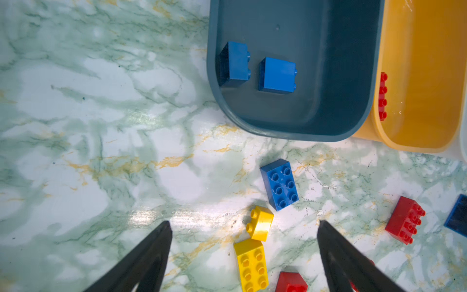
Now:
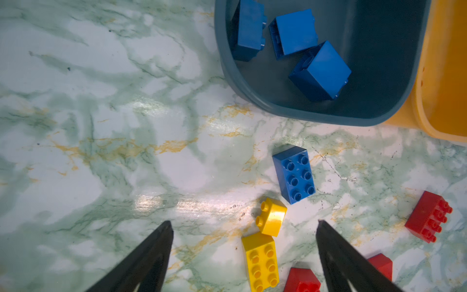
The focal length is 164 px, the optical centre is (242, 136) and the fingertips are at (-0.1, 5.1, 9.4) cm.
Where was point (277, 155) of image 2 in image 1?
[264, 167]
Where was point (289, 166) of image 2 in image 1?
[274, 176]
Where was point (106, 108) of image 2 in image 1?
[114, 130]
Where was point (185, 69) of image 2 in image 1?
[182, 95]
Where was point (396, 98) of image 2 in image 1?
[357, 119]
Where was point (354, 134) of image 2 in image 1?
[333, 147]
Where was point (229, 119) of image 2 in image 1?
[221, 137]
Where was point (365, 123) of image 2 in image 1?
[333, 139]
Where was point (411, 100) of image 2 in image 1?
[372, 120]
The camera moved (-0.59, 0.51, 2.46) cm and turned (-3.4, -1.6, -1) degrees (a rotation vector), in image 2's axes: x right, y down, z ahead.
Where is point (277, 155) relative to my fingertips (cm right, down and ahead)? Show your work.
Match in image 1: (264, 167)
Lens distortion: small
Corrected for the turn = (264, 167) rotated by (3.4, 1.6, 1) degrees = (268, 158)
Parallax in x = 268 - 277 = -9 px, too small to triangulate
Depth by eye ≈ 17.9 cm
Right of the camera ≈ 3.9 cm
Down from the camera ≈ 1.9 cm
From the fingertips = (right, down, depth) - fingertips = (3.9, 1.9, 17.9) - (-0.1, 5.1, 9.4) = (4.0, -3.2, 8.5) cm
Would closing now pinch that exact spot? no
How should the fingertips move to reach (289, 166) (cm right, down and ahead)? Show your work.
Match in image 1: (274, 176)
Lens distortion: small
Corrected for the turn = (274, 176) rotated by (3.4, 1.6, 1) degrees = (278, 167)
Parallax in x = 278 - 289 = -11 px
Pixels from centre = 278 - 242 = 36 px
Depth = (focal length · move right - pixels from centre · move ahead) / parallax = (164 · (-0.59) - 36 · 2.46) / (-11) = (-96.76 - 88.56) / (-11) = -185.32 / (-11) = 16.8 cm
Right of the camera ≈ 4.8 cm
Down from the camera ≈ 2.9 cm
From the fingertips = (right, down, depth) - fingertips = (4.8, 2.9, 16.8) - (-0.1, 5.1, 9.4) = (4.9, -2.2, 7.4) cm
Would closing now pinch that exact spot? no
